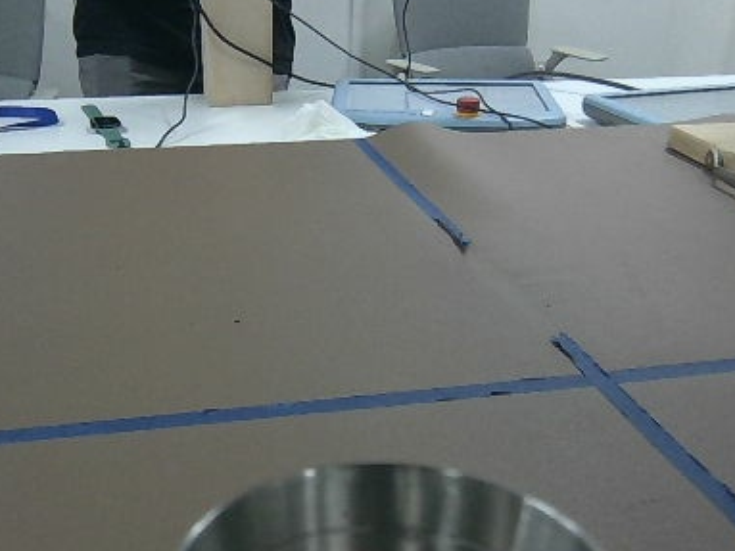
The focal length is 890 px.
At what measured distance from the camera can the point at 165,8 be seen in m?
1.494

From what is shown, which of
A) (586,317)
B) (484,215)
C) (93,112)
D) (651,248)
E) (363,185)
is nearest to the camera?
(586,317)

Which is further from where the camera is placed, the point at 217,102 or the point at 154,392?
the point at 217,102

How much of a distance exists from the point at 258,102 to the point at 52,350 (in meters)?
0.957

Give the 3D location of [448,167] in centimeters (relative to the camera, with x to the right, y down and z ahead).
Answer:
(5.9, -7.9, 67.4)

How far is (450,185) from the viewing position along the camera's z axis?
2.084 feet

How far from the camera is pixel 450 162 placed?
0.689 meters

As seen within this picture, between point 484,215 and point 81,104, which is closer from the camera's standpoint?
point 484,215

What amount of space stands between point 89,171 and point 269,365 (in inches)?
12.53

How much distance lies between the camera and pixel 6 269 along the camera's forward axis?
1.558ft

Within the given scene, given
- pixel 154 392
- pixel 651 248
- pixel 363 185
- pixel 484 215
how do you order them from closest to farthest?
1. pixel 154 392
2. pixel 651 248
3. pixel 484 215
4. pixel 363 185

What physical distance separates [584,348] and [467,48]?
2.209 metres

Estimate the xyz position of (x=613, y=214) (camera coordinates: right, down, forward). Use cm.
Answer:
(15.6, -3.8, 59.0)

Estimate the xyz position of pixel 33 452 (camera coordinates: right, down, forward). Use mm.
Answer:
(-124, 65, 320)

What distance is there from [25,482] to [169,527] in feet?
0.194

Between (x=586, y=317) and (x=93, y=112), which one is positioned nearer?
(x=586, y=317)

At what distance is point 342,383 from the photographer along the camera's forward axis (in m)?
0.377

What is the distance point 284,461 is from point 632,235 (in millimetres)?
312

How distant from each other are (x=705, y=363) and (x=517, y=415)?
0.339ft

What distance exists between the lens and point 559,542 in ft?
0.695

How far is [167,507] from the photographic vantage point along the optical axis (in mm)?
295

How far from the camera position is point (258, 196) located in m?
0.601

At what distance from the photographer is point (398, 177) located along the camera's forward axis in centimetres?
65.2
